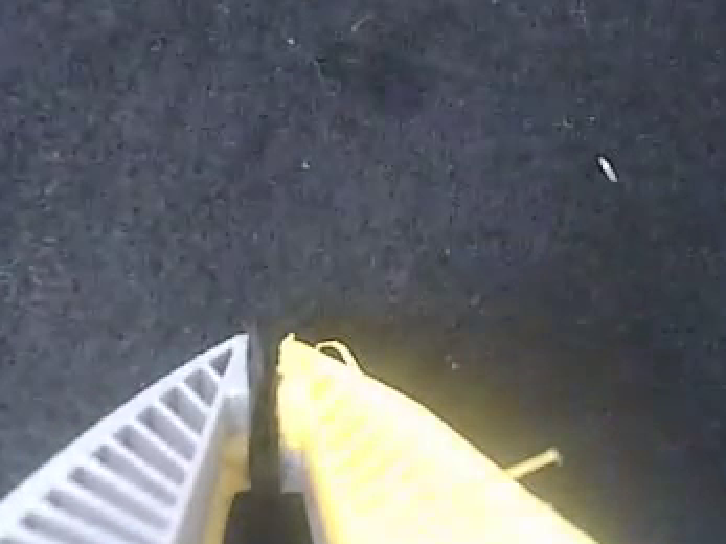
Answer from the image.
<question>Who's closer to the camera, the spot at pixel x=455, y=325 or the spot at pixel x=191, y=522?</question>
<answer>The spot at pixel x=191, y=522 is the nearer one.</answer>
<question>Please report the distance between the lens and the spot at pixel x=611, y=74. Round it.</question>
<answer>It's about 14 centimeters away.</answer>
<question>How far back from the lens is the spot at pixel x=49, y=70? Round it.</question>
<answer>Somewhere near 13 centimeters.</answer>
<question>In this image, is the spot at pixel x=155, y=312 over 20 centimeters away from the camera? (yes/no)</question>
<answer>No.</answer>
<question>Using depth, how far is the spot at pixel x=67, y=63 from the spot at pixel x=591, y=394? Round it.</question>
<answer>Just about 9 centimeters.</answer>
